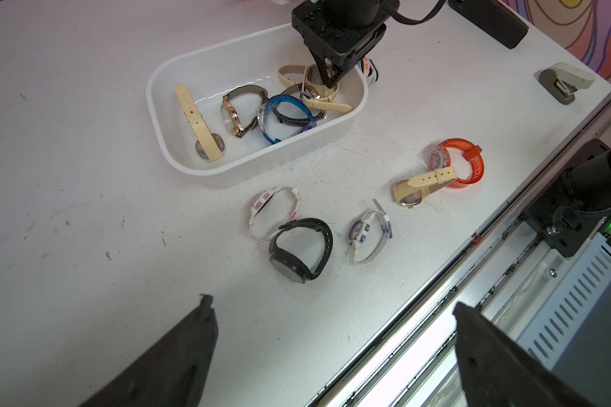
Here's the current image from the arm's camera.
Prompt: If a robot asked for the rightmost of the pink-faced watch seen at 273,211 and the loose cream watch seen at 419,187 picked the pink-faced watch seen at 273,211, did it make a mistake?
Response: yes

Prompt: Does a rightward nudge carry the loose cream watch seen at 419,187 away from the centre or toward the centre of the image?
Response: away from the centre

